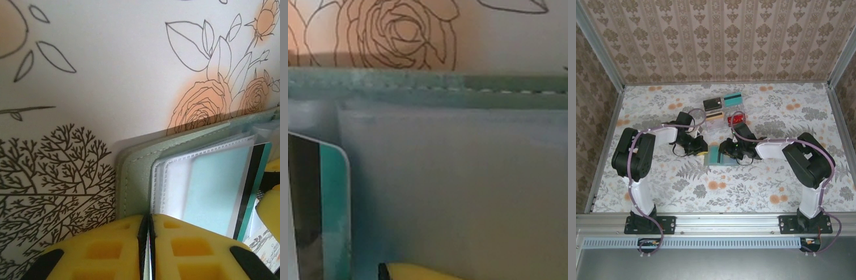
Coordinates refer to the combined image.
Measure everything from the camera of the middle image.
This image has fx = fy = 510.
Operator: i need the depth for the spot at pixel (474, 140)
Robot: I'd estimate 8.0 cm.
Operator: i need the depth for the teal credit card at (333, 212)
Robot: I'd estimate 9.4 cm.
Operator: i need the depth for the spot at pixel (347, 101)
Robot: I'd estimate 9.3 cm.
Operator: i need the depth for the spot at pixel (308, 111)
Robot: I'd estimate 9.4 cm.
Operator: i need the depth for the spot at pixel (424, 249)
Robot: I'd estimate 8.8 cm.
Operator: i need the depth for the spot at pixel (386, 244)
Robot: I'd estimate 9.1 cm.
